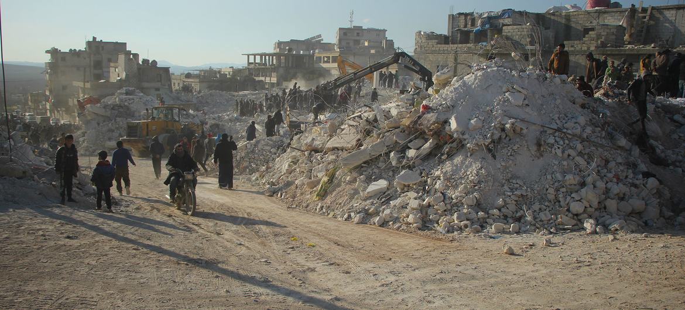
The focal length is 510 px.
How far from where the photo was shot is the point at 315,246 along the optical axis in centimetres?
701

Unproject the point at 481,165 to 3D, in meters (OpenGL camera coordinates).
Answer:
(2.28, -0.18, -8.31)

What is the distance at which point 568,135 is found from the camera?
337 inches

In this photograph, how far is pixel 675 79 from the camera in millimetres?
13562

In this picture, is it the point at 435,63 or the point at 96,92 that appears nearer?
the point at 435,63

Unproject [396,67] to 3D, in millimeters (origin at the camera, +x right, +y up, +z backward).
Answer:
(4903, 7924, -45906)

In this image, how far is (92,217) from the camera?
7617mm

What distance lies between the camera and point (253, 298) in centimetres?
503

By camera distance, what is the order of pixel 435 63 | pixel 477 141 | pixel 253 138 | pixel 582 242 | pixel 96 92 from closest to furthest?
pixel 582 242 → pixel 477 141 → pixel 253 138 → pixel 435 63 → pixel 96 92

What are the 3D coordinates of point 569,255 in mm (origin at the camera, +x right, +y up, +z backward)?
(2854, -1271, -6379)

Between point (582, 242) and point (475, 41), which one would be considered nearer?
point (582, 242)

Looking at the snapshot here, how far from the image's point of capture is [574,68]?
2427 centimetres

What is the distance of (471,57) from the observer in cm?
2908

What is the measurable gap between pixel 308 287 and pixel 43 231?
373 centimetres

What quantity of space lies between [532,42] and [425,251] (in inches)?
847

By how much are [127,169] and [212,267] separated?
243 inches

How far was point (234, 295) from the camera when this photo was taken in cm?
507

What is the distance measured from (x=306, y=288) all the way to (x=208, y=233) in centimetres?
263

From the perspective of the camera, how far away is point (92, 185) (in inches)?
389

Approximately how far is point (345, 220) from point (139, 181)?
711 centimetres

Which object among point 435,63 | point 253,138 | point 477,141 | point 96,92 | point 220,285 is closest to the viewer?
point 220,285

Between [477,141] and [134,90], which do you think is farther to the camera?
[134,90]

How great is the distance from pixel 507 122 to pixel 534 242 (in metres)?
2.38
